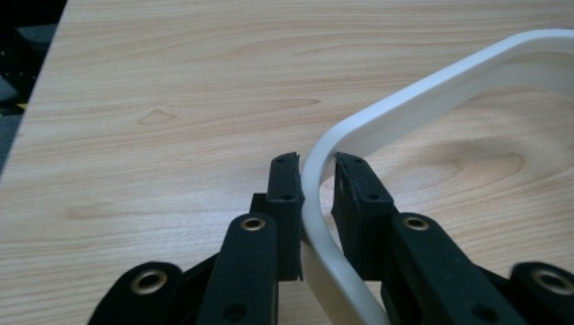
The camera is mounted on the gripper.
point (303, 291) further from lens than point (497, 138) nope
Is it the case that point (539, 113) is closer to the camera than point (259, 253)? nope
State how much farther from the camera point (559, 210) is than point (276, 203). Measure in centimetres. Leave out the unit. 8.6
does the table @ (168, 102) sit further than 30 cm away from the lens nope
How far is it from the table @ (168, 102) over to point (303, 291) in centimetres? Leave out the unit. 13.9
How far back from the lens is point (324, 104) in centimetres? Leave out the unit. 19.4
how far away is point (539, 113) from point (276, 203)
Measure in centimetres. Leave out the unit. 22.3
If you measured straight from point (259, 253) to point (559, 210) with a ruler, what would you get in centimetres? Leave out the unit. 18.8
